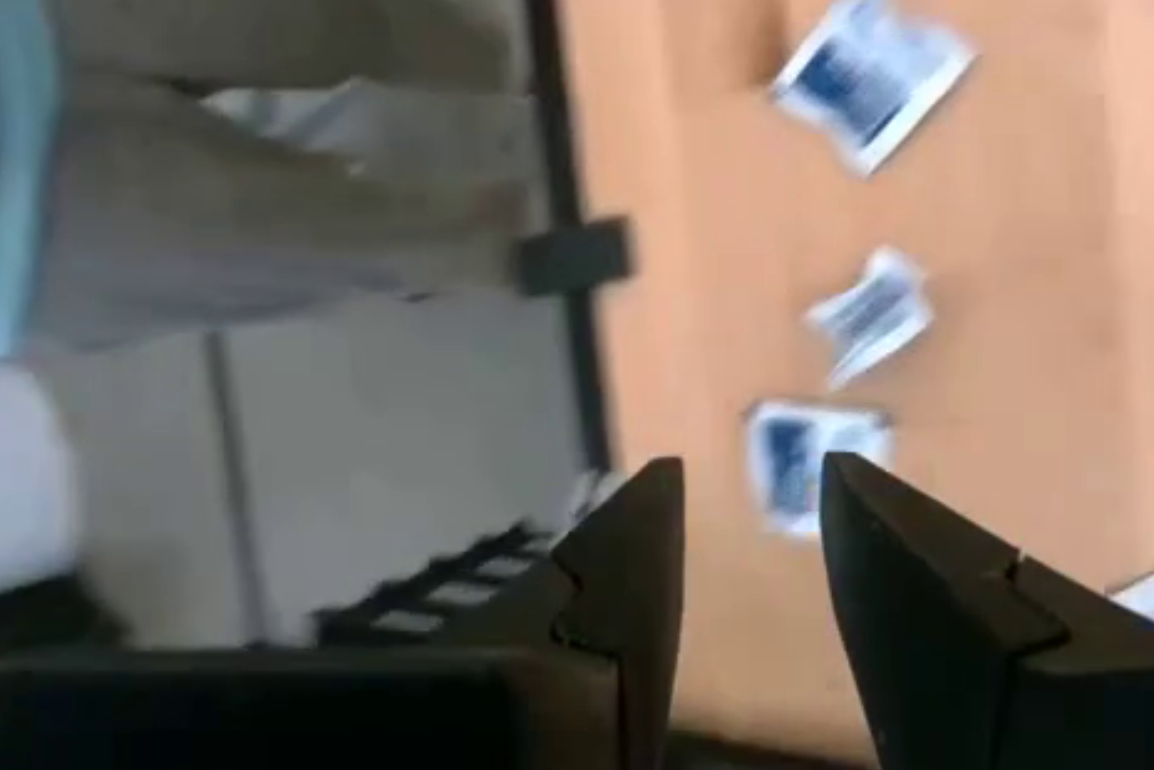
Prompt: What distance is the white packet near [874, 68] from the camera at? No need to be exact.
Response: ~25 cm

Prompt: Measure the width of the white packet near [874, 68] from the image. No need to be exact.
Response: ~4 cm

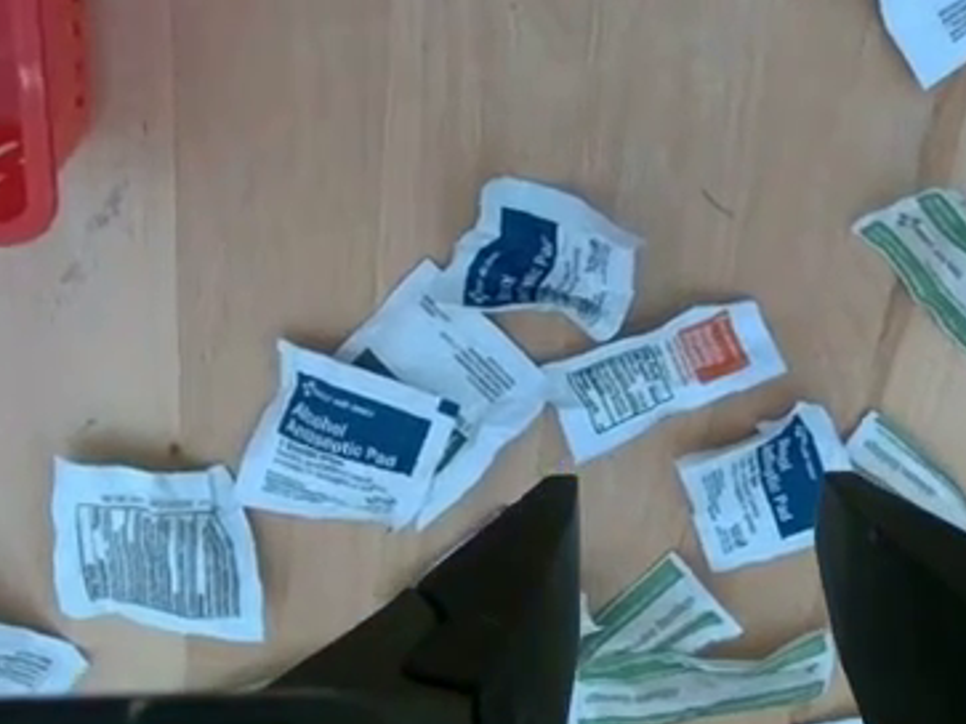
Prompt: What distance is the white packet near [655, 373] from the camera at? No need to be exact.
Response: ~23 cm

